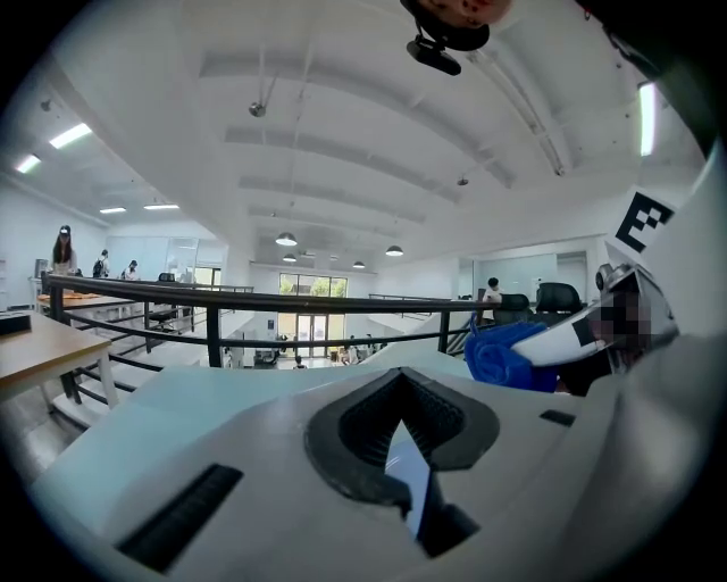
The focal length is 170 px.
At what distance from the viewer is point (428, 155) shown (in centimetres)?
292.0

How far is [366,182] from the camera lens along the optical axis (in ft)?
13.16

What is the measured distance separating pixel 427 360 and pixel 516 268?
5594mm

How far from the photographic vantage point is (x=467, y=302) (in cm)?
126.1

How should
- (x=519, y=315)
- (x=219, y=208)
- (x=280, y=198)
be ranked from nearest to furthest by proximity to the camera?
(x=519, y=315)
(x=219, y=208)
(x=280, y=198)

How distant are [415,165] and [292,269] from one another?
18.817 ft

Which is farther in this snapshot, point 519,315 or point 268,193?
point 268,193

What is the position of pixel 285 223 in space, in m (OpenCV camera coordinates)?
(-2.772, -2.218, 5.666)

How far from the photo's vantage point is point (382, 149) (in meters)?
2.95

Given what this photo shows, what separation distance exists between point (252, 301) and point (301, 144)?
11.674 ft

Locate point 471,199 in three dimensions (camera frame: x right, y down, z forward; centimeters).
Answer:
(315.1, -245.2, 411.0)

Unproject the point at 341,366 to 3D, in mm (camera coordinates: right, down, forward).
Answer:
(-85, 333, 649)

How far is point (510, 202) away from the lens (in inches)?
127.99

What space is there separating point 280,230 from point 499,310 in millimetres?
6880

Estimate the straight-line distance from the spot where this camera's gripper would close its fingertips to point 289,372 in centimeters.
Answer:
57.8

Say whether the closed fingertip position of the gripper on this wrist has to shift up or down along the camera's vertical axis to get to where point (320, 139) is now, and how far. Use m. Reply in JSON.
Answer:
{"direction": "up", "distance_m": 2.913}

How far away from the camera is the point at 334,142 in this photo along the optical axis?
9.202 ft

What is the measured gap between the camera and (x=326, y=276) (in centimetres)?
721.1

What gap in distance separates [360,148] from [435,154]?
155.3cm

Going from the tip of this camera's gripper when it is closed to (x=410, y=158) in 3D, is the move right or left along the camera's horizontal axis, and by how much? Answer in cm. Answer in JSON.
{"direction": "right", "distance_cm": 103.5}

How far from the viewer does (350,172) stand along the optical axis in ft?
11.97

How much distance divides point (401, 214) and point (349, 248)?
9.412ft

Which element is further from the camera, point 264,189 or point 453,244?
point 453,244

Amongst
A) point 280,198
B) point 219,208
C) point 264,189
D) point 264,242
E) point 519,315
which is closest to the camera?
point 519,315

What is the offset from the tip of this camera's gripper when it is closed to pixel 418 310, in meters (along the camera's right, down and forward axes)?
(0.357, 0.118, 0.959)

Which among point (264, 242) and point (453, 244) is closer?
point (453, 244)

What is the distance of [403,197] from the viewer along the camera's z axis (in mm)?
4535
